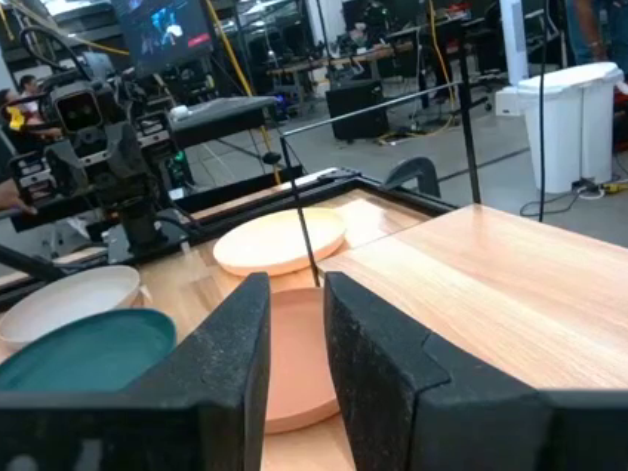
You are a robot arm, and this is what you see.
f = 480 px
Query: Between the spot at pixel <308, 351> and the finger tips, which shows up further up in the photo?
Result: the finger tips
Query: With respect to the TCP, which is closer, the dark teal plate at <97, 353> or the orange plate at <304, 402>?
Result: orange plate
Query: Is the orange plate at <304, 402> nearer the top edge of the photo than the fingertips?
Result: no
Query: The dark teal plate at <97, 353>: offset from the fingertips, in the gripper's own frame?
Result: 17.5 cm to the left, 25.6 cm down, 31.0 cm forward
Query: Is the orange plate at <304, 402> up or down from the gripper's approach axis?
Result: down
